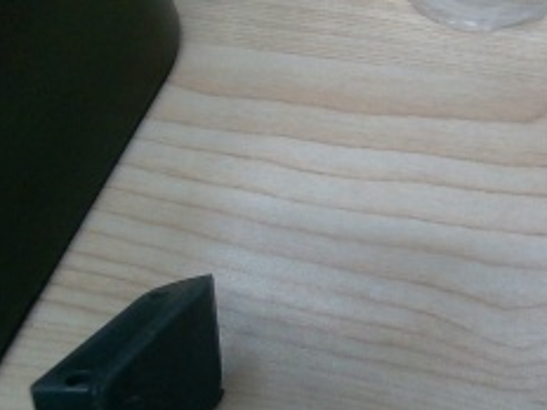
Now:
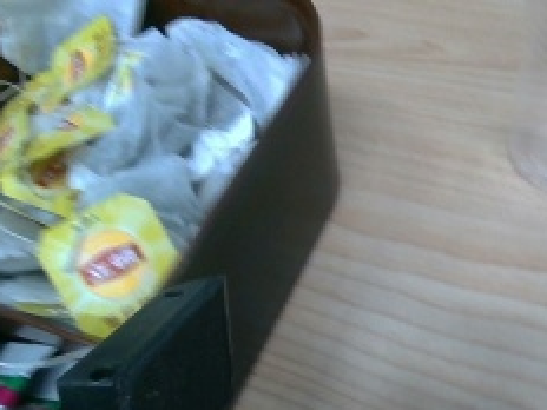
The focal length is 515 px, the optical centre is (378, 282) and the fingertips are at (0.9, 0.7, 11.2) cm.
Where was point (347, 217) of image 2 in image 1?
[192, 77]
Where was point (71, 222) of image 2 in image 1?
out of view
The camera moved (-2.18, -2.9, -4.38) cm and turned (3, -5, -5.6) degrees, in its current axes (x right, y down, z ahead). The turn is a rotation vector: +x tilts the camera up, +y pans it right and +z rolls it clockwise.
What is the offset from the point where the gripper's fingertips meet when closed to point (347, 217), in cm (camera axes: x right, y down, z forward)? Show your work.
In image 1: (192, 77)
Lens distortion: small
Without the rotation = (192, 77) rotated by (-3, 5, 5.6) degrees = (263, 98)
Shift in y = 98 - 217 = -119 px
Pixels from centre = 98 - 282 = -184 px
Depth = (focal length · move down - pixels from centre · move ahead) / shift = (515 · (-2.9) - (-184) · (-4.38)) / (-119) = (-1493.5 - 805.92) / (-119) = -2299.42 / (-119) = 19.3 cm
Right of the camera = (x - centre x) · depth / focal length = (347 - 378) · 19.3 / 515 = -1.2 cm
Down from the camera = (y - centre y) · depth / focal length = (217 - 282) · 19.3 / 515 = -2.4 cm
Offset = (right, down, depth) - fingertips = (-1.2, -2.4, 19.3) - (0.9, 0.7, 11.2) = (-2.1, -3.1, 8.1) cm
If I closed now, would that point be between the fingertips? no
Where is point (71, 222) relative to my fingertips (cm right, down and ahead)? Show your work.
In image 1: out of view, so can't triangulate
Estimated depth ≈ 12.0 cm
Right of the camera = (x - centre x) · depth / focal length = (71 - 378) · 12.0 / 515 = -7.2 cm
Down from the camera = (y - centre y) · depth / focal length = (222 - 282) · 12.0 / 515 = -1.4 cm
Offset = (right, down, depth) - fingertips = (-7.2, -1.4, 12.0) - (0.9, 0.7, 11.2) = (-8.1, -2.1, 0.8) cm
If I closed now, would that point be between the fingertips? no
